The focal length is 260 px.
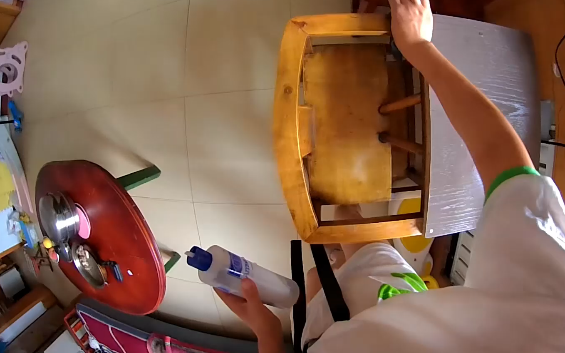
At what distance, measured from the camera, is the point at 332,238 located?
519 millimetres

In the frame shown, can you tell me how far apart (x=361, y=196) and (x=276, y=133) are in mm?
316

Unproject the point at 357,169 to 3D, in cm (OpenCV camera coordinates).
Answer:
(19.1, -1.6, 63.7)

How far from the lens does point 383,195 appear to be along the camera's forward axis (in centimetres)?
64.8

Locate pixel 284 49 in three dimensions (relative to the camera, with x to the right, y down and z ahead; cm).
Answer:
(0.0, -23.7, 44.1)

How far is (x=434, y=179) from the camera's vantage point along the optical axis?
17.41 inches

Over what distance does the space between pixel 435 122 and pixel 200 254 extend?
462 mm

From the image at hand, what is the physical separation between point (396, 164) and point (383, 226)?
427mm

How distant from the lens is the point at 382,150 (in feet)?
2.027

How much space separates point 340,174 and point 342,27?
0.362 meters

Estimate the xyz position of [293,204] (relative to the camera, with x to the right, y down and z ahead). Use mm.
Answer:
(22, 56, 507)

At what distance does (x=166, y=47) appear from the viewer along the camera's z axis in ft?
4.100

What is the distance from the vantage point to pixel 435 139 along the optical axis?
423 mm

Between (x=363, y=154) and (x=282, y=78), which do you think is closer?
(x=282, y=78)

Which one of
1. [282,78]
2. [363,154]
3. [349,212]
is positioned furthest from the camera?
[349,212]

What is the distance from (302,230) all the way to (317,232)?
0.032 meters

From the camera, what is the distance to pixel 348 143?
2.030 feet

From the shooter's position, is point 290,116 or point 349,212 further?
point 349,212

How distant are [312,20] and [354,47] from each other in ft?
0.625

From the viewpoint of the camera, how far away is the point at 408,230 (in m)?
0.490

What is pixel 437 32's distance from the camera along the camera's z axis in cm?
38.3

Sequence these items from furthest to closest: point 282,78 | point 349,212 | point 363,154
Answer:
1. point 349,212
2. point 363,154
3. point 282,78
